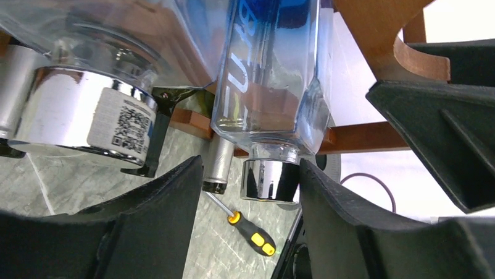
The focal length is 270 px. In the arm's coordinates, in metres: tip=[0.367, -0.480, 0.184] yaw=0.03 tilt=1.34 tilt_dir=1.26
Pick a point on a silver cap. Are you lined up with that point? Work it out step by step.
Silver cap: at (270, 176)
Going straight down, the gripper lands at: (250, 163)
Error right in the picture ~ -0.001 m
Error up in the picture ~ -0.009 m
Picture right, in the arm's axes = (cos(yaw), sin(yaw)) = (cos(0.03), sin(0.03)) = (1.000, 0.030)
Picture up, in the arm's axes = (-sin(yaw), cos(yaw)) = (-0.030, 1.000)
Move = error right * picture right + error up * picture up = -0.001 * (1.000, 0.030) + (-0.009) * (-0.030, 1.000) = (-0.001, -0.009) m
Target = tip + move = (0.367, -0.480) + (-0.001, -0.009) = (0.366, -0.489) m
Distance to move = sqrt((-0.001)**2 + (-0.009)**2) = 0.009 m
Lined up (within 0.02 m)? 0.009 < 0.02, so yes
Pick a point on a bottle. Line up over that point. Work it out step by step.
Bottle: at (271, 115)
Going straight down, the gripper lands at: (250, 163)
Error right in the picture ~ -0.010 m (measured parallel to the ground, though from here the point appears right of the landing spot)
Error up in the picture ~ 0.021 m
Picture right, in the arm's axes = (cos(yaw), sin(yaw)) = (cos(0.03), sin(0.03)) = (1.000, 0.030)
Picture up, in the arm's axes = (-sin(yaw), cos(yaw)) = (-0.030, 1.000)
Move = error right * picture right + error up * picture up = -0.010 * (1.000, 0.030) + 0.021 * (-0.030, 1.000) = (-0.011, 0.021) m
Target = tip + move = (0.367, -0.480) + (-0.011, 0.021) = (0.356, -0.459) m
Distance to move = sqrt((-0.011)**2 + 0.021**2) = 0.024 m
Lined up already (within 0.02 m)? 0.024 >= 0.02, so no
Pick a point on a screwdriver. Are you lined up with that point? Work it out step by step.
Screwdriver: at (257, 237)
Going straight down, the gripper lands at: (250, 163)
Error right in the picture ~ 0.206 m
Error up in the picture ~ -0.064 m
Picture right, in the arm's axes = (cos(yaw), sin(yaw)) = (cos(0.03), sin(0.03)) = (1.000, 0.030)
Picture up, in the arm's axes = (-sin(yaw), cos(yaw)) = (-0.030, 1.000)
Move = error right * picture right + error up * picture up = 0.206 * (1.000, 0.030) + (-0.064) * (-0.030, 1.000) = (0.208, -0.058) m
Target = tip + move = (0.367, -0.480) + (0.208, -0.058) = (0.575, -0.538) m
Distance to move = sqrt(0.208**2 + (-0.058)**2) = 0.216 m
Lined up (within 0.02 m)? 0.216 >= 0.02, so no
